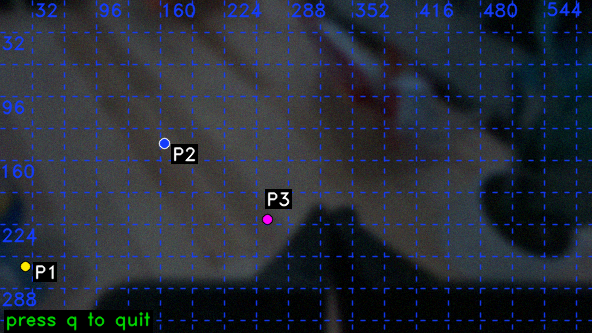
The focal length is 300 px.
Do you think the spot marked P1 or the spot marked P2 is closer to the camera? It's the spot marked P1.
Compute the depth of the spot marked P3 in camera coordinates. Close to 30.8 cm.
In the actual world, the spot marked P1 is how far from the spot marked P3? Best guess: 21.1 cm.
